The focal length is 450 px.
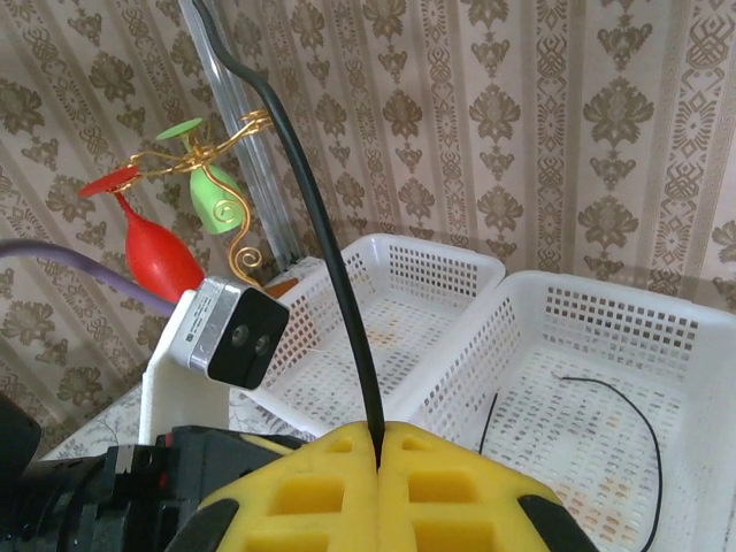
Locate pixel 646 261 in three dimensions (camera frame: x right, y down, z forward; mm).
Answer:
(339, -17, 547)

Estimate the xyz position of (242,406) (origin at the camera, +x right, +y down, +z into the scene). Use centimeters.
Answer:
(-18.6, 18.8, 64.3)

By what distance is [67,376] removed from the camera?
2.343 feet

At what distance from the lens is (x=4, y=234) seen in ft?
2.013

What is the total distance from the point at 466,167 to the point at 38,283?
2.124ft

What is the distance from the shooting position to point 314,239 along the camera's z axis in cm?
95.0

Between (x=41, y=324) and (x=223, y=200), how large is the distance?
1.082 ft

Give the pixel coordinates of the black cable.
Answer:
(335, 265)

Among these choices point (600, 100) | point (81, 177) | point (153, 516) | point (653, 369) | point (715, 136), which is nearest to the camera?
point (153, 516)

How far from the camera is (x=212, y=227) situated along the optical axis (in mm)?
725

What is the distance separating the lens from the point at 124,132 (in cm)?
70.8

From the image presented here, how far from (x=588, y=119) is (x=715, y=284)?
24.3cm

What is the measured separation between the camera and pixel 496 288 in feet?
1.892

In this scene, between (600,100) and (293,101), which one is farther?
(293,101)

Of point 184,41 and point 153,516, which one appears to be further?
point 184,41

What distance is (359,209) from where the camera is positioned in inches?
32.12

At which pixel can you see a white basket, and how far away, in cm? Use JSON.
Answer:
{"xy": [690, 312], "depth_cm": 47.7}

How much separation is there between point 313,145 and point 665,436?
66.1cm

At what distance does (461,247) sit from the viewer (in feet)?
2.352
